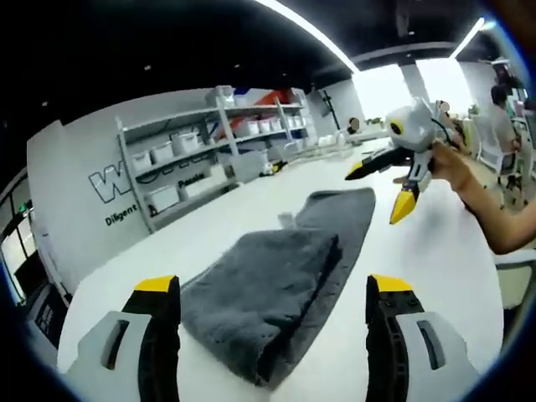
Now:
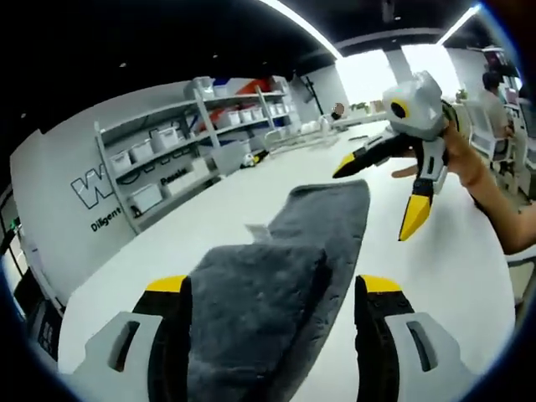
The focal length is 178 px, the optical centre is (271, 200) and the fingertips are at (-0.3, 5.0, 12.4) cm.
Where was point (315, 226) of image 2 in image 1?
[330, 221]
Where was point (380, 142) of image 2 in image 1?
[383, 153]
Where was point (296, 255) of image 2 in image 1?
[315, 236]
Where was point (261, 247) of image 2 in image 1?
[288, 231]
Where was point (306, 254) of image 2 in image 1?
[323, 235]
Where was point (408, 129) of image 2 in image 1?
[404, 143]
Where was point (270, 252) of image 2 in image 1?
[295, 234]
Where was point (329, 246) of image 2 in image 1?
[341, 234]
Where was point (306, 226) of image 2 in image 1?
[322, 222]
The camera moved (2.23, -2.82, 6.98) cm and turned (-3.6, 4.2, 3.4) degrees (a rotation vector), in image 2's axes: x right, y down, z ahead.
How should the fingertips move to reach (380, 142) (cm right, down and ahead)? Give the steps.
In image 1: (383, 153)
Lens distortion: too large to triangulate
Depth: about 21.3 cm
Right of the camera: about 15.7 cm
Down from the camera: about -8.3 cm
From the fingertips = (right, down, depth) - fingertips = (15.7, -8.3, 21.3) - (-0.3, 5.0, 12.4) = (16.0, -13.3, 8.9) cm
Would closing now pinch that exact spot? no
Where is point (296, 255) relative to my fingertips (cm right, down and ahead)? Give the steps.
In image 1: (315, 236)
Lens distortion: small
Corrected for the turn = (315, 236) rotated by (3.6, -4.2, -3.4) degrees = (303, 222)
Disparity in y = 222 - 255 = -33 px
Pixels from centre = 222 - 200 = 22 px
Depth = (focal length * move down - pixels from centre * move ahead) / disparity = (178 * (-2.82) - 22 * 6.98) / (-33) = (-501.96 - 153.56) / (-33) = -655.52 / (-33) = 19.9 cm
Right of the camera: about 2.9 cm
Down from the camera: about 6.5 cm
From the fingertips = (right, down, depth) - fingertips = (2.9, 6.5, 19.9) - (-0.3, 5.0, 12.4) = (3.2, 1.5, 7.5) cm
Would closing now pinch that exact spot? no
